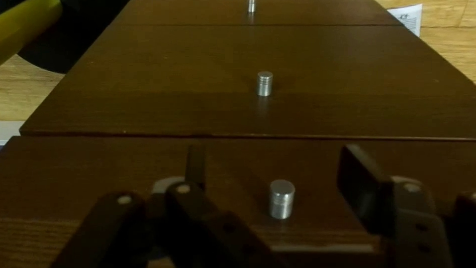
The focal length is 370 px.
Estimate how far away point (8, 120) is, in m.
1.030
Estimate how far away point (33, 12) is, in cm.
68.1
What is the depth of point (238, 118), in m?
0.264
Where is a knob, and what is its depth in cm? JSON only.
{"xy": [282, 199], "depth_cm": 18.1}
